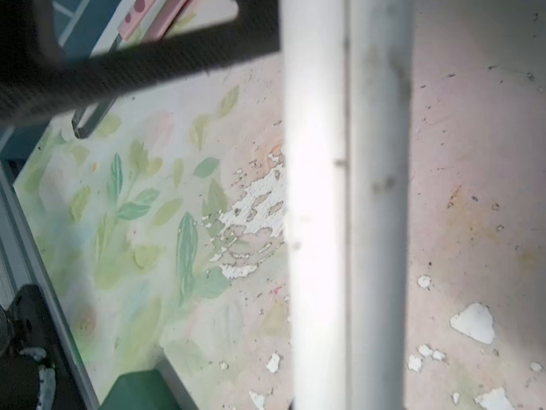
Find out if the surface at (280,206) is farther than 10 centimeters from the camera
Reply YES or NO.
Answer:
YES.
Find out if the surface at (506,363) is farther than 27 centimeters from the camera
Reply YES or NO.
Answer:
NO.
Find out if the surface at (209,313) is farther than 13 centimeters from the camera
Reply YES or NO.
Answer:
YES.
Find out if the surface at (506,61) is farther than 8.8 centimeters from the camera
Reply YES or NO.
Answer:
YES.
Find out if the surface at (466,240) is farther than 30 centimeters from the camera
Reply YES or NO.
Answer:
NO.
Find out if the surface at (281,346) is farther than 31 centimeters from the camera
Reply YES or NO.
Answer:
NO.
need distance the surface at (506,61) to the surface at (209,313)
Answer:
Around 24.9 centimeters.
